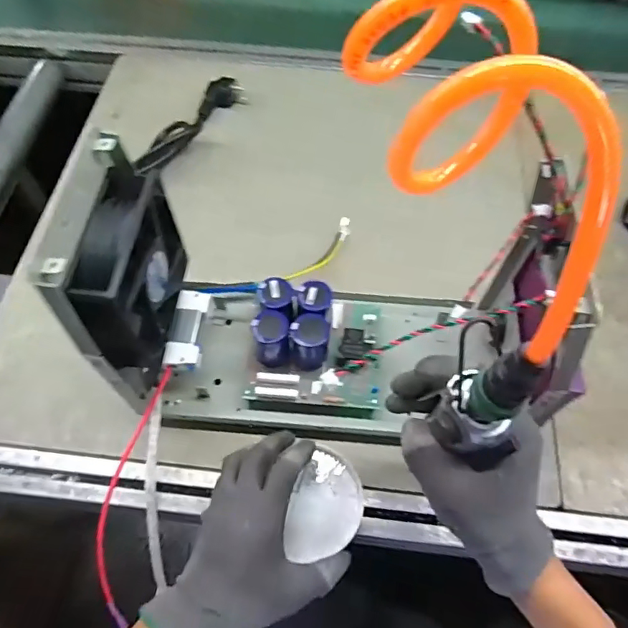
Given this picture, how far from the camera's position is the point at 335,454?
470 mm

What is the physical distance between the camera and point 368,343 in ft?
1.65

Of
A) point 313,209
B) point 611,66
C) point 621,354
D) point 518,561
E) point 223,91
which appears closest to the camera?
point 518,561

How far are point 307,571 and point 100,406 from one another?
0.26m

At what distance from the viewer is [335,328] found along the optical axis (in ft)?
1.69

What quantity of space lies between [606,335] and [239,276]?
1.361 ft

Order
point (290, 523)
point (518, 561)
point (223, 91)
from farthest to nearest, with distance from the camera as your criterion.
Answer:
1. point (223, 91)
2. point (290, 523)
3. point (518, 561)

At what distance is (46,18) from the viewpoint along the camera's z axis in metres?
1.02

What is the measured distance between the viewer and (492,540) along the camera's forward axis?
31.1 centimetres

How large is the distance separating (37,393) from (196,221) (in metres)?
0.25

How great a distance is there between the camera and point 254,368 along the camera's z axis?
505 millimetres

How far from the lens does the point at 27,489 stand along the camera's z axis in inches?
18.76

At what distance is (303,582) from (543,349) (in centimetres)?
28.8

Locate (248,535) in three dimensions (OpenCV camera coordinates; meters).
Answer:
(-0.049, 0.166, 0.383)

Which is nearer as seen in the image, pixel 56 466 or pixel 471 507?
pixel 471 507

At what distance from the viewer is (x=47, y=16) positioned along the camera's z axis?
101.2cm

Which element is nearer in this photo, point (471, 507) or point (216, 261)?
point (471, 507)

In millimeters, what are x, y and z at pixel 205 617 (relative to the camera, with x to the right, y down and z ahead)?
(-77, 216, 364)

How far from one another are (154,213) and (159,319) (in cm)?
9.5

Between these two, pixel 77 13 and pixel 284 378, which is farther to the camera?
pixel 77 13

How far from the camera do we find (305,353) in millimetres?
472

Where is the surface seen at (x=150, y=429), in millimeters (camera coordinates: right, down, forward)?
(-149, 106, 465)

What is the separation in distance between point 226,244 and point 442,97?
1.598 ft
